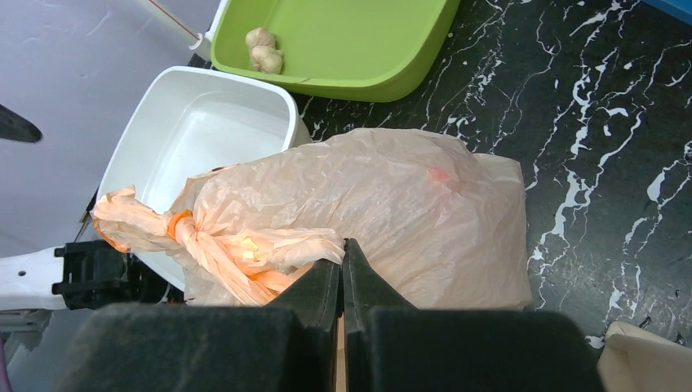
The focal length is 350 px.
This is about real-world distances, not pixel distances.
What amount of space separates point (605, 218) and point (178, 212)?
340 mm

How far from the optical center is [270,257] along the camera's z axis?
0.145m

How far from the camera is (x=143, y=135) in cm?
59.7

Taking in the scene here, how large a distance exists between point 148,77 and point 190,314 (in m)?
0.807

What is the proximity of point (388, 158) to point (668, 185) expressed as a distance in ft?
0.870

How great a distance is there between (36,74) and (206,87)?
0.913 feet

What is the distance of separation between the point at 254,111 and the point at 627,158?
1.549ft

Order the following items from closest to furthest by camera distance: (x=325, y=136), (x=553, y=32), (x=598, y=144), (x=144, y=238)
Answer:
(x=144, y=238) → (x=598, y=144) → (x=553, y=32) → (x=325, y=136)

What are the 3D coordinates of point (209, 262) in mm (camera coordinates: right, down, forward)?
(-62, 28, 159)

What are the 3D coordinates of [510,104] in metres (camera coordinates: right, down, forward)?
(0.175, -0.102, 0.376)

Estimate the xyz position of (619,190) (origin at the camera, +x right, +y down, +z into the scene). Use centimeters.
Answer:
(24.1, -0.8, 30.8)

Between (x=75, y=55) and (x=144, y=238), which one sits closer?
(x=144, y=238)

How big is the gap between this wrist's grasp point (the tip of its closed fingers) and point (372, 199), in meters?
0.040

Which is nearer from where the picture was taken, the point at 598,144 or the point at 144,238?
the point at 144,238

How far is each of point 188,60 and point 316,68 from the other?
0.377 m

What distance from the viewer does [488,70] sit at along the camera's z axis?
1.305 ft

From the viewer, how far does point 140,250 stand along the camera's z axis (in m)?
0.209

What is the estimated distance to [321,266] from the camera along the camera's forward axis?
4.26 inches

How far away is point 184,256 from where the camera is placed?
186 mm

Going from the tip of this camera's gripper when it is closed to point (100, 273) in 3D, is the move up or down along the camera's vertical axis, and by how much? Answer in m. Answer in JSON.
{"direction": "down", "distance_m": 0.073}

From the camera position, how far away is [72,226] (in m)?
0.708

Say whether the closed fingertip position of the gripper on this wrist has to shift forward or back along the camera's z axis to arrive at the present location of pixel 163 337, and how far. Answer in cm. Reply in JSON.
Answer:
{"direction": "back", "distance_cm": 11.7}

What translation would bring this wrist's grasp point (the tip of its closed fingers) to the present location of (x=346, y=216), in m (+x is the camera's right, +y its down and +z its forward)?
(0.008, -0.010, 0.025)

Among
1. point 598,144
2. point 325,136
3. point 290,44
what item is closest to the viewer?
point 598,144

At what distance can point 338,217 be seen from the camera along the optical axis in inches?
6.84

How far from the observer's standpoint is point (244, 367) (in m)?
0.031

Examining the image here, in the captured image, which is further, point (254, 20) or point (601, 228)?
point (254, 20)
